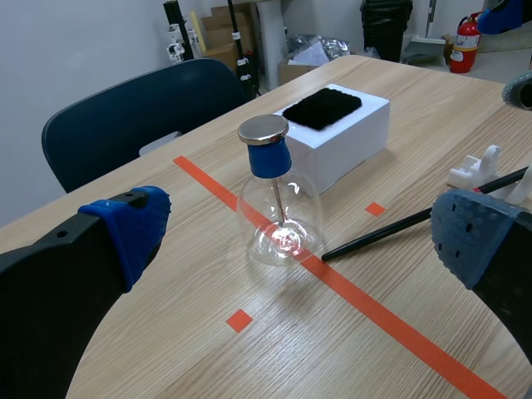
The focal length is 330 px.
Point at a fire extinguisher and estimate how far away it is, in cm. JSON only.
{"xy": [470, 41], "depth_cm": 225.2}
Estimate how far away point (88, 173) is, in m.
0.635
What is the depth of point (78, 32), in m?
1.458
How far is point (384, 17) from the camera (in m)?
2.031
